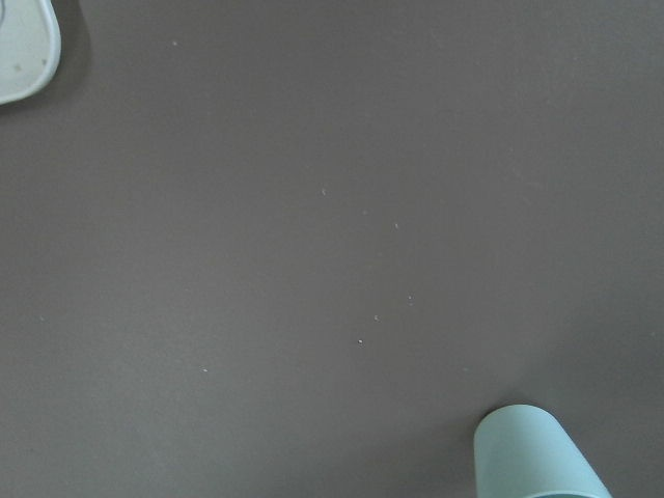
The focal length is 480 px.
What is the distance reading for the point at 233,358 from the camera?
322 millimetres

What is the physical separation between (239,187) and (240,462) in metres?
0.206

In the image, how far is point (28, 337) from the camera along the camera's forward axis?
1.081 ft

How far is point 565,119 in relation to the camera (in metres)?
0.254

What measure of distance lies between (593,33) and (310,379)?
256mm

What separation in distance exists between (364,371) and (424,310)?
5.9 cm

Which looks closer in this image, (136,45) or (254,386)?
(136,45)

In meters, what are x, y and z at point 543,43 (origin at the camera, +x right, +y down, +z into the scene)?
(0.106, -0.105, 0.242)

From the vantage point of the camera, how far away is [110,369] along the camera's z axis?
13.13 inches

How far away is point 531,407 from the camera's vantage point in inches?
12.39

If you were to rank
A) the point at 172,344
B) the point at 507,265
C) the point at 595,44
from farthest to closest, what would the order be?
the point at 172,344, the point at 507,265, the point at 595,44

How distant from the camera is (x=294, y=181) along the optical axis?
0.907 ft

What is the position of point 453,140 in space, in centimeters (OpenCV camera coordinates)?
(6.6, -6.0, 26.2)

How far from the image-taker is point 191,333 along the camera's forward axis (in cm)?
31.8

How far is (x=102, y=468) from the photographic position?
0.367m

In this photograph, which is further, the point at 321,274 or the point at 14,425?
the point at 14,425

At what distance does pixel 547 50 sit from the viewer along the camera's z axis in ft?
0.797

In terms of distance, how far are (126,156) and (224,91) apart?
7.1 centimetres

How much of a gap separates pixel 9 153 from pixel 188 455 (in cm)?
23.6

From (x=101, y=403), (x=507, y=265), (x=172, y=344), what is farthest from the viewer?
(x=101, y=403)

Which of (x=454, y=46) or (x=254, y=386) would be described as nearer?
(x=454, y=46)

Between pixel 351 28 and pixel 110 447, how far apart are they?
13.12 inches

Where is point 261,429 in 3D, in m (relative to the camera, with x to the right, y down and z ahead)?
(-0.050, 0.125, 0.341)
